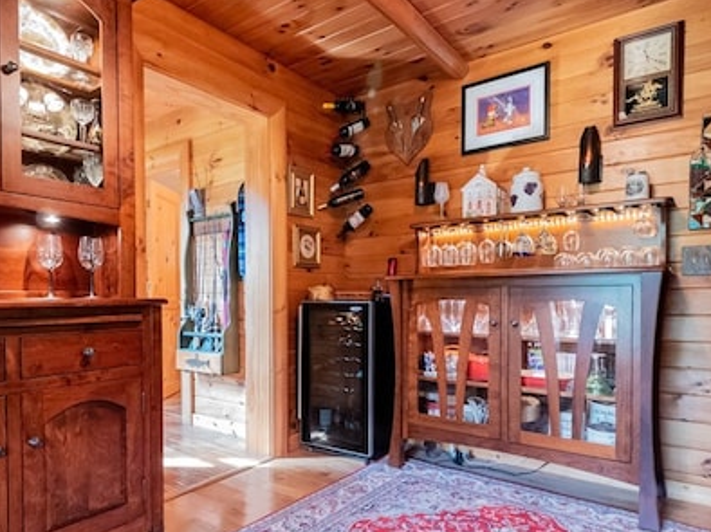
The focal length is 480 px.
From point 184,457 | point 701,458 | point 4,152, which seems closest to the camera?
point 4,152

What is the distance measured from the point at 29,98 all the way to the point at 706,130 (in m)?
2.97

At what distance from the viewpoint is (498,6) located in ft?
8.72

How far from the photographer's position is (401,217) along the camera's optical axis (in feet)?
11.2

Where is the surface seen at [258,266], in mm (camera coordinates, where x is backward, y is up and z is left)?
(-3098, -12, 634)

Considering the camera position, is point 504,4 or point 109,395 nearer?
point 109,395

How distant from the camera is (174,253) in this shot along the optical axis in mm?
4566

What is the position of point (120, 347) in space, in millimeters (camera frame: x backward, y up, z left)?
(-1659, -295, 848)

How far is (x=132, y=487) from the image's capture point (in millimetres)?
1647

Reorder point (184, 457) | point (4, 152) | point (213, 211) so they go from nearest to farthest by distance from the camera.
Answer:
point (4, 152)
point (184, 457)
point (213, 211)

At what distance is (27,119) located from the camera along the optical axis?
173 cm

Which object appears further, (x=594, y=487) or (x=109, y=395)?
(x=594, y=487)

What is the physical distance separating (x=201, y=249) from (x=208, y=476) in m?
1.76

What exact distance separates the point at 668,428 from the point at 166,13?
328 cm

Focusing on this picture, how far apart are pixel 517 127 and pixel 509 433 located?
1784mm

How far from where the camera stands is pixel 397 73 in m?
3.34

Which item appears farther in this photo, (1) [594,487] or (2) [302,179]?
(2) [302,179]

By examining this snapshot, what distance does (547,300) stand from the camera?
2394mm

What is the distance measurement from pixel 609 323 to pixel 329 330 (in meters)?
1.54

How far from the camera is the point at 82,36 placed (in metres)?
1.90

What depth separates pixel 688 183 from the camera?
2.54 meters

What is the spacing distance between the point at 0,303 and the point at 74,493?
26.4 inches

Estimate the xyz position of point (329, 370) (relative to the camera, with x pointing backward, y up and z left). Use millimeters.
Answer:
(-3043, -681, 177)
